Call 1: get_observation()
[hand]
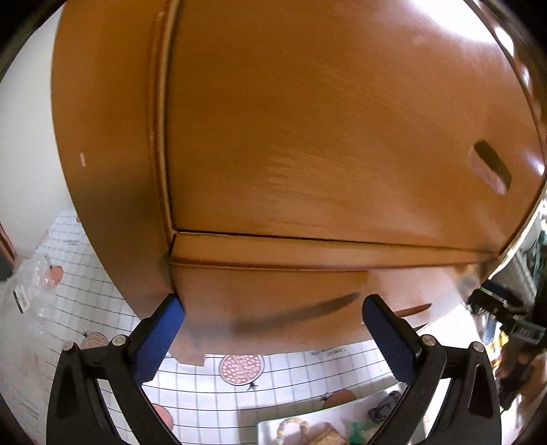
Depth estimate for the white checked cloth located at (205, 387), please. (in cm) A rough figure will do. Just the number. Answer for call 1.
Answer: 24
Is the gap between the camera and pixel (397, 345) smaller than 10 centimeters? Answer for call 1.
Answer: yes
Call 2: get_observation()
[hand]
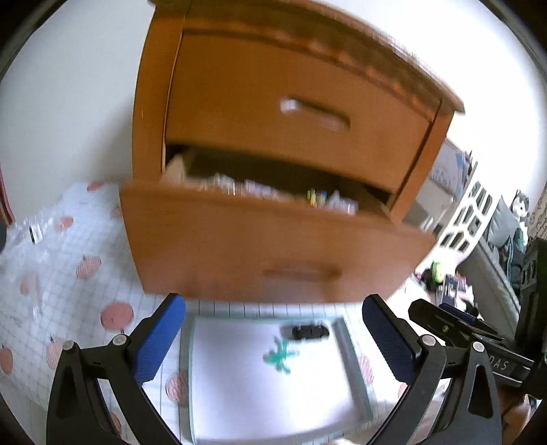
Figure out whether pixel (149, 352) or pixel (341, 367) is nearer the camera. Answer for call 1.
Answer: pixel (149, 352)
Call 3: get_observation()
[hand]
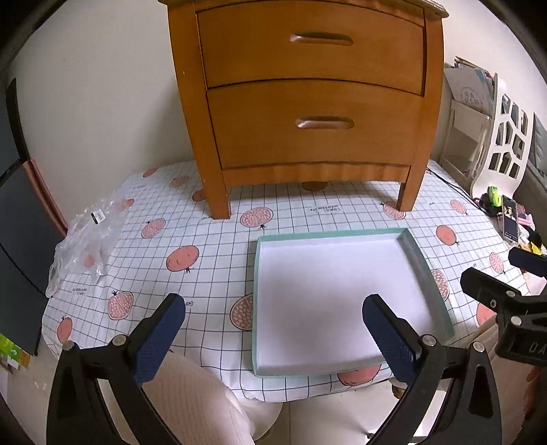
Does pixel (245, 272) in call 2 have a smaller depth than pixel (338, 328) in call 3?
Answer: yes
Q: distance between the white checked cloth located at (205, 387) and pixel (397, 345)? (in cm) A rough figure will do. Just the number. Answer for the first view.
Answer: 29
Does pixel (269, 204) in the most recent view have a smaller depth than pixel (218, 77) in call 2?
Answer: no
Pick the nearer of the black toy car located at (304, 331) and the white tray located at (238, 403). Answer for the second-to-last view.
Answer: white tray
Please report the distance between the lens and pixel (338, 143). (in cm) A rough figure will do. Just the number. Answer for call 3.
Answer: 34
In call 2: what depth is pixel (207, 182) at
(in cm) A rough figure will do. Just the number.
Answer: 35
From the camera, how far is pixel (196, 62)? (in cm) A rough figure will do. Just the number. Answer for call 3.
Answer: 23
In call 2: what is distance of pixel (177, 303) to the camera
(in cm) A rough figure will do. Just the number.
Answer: 10
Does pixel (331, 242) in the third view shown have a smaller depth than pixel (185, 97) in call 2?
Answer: no
